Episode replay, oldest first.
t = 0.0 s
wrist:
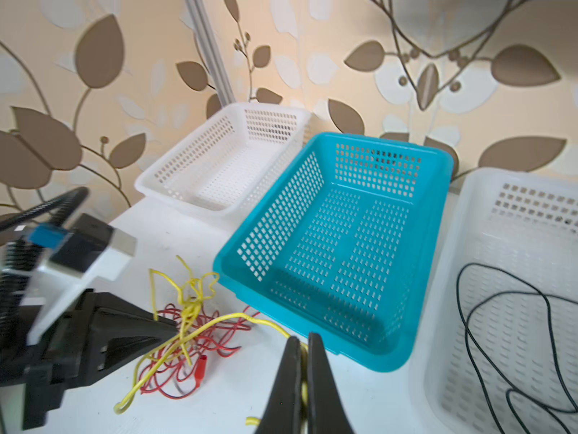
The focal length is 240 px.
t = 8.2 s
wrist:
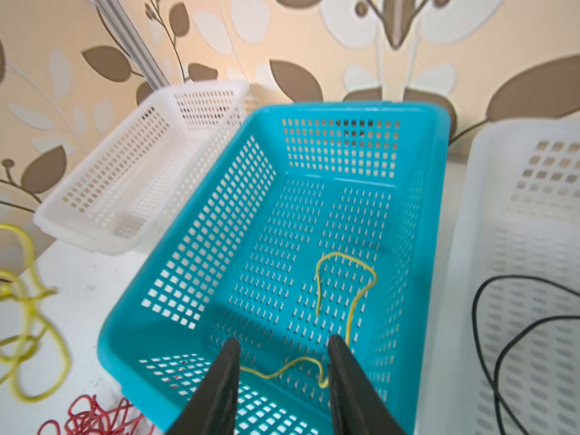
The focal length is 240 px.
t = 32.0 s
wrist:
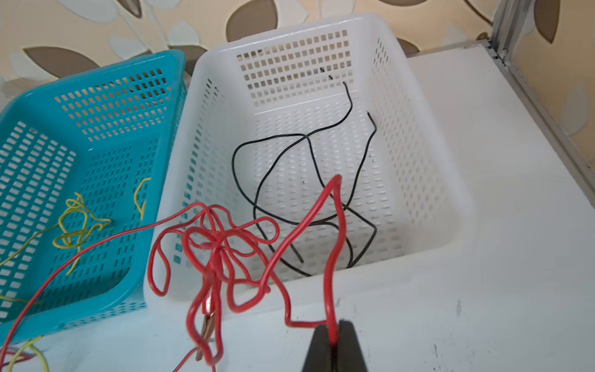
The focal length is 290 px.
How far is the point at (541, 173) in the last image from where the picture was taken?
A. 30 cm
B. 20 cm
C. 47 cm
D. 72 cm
A

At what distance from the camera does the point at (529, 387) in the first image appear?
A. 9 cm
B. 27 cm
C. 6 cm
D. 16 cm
B

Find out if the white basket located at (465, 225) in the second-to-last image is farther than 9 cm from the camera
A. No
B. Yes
B

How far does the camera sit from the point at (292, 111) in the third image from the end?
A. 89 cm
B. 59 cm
B

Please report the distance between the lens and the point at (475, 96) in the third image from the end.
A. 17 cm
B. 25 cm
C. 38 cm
C

